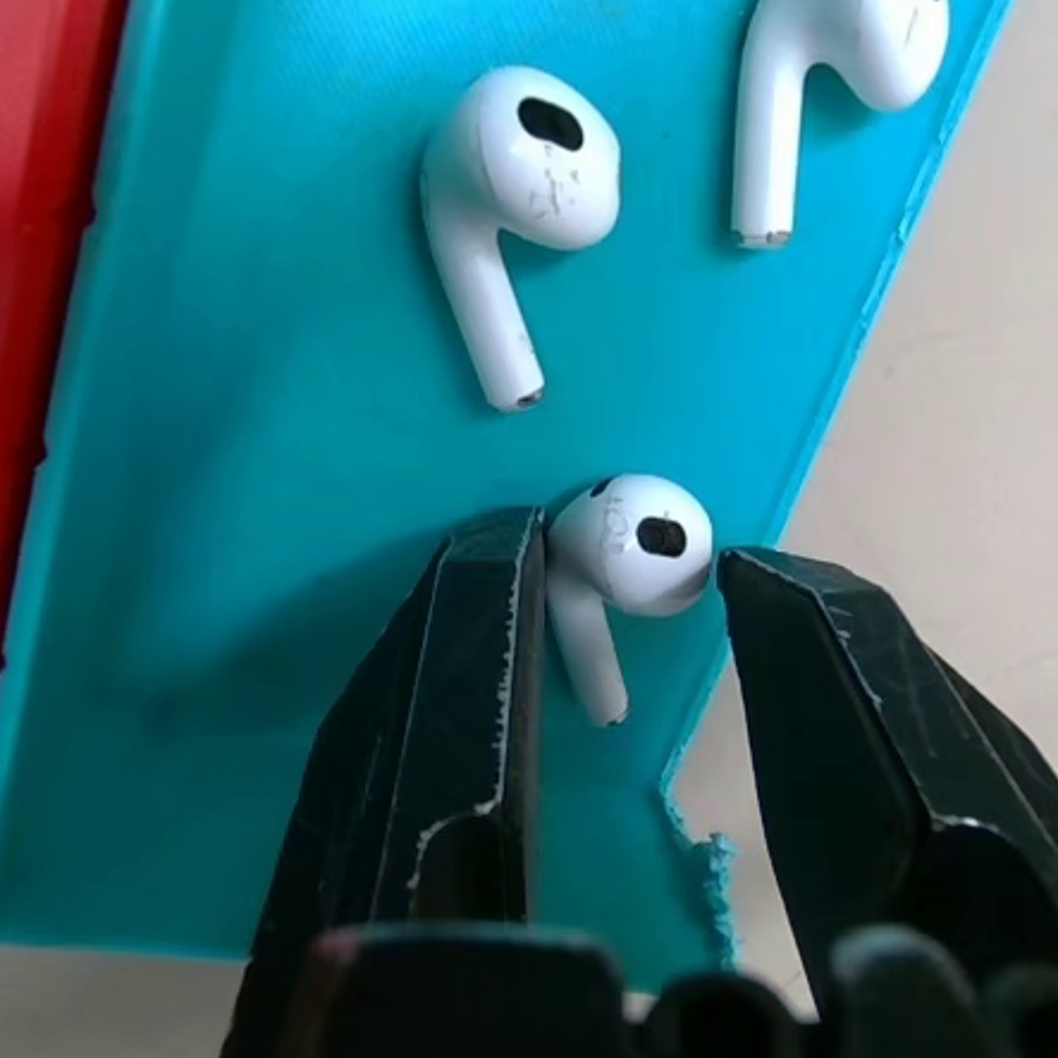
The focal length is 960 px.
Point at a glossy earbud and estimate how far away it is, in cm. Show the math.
Location: (626, 548)
Opposite edges: (562, 660), (675, 483)
Span in the image = sqrt((675 - 562)**2 + (660 - 483)**2) = 210 px
Actual span ~ 2.2 cm
Depth = focal length * actual span / span in the image = 960 * 2.2 / 210 = 10.1 cm
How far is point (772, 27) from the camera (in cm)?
8.7
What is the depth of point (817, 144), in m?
0.095
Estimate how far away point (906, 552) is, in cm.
11.7
